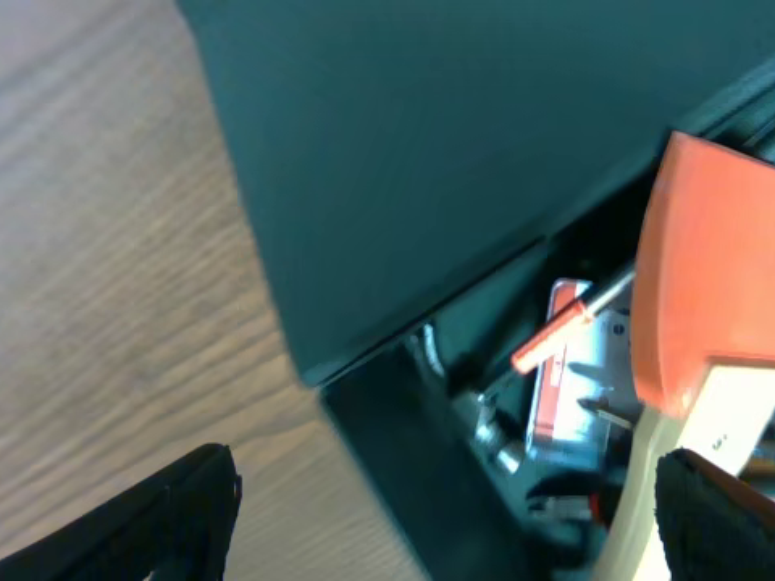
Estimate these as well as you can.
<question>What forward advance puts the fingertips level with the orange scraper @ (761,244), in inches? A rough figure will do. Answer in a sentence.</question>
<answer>Projected onto the approach axis, the distance from the fingertips to the orange scraper @ (761,244) comes to 2 in.</answer>
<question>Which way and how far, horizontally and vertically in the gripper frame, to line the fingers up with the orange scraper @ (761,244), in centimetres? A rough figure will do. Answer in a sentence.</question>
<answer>To center the orange scraper @ (761,244) on the tool axis, the gripper moves 8 cm to the right and 2 cm up.</answer>
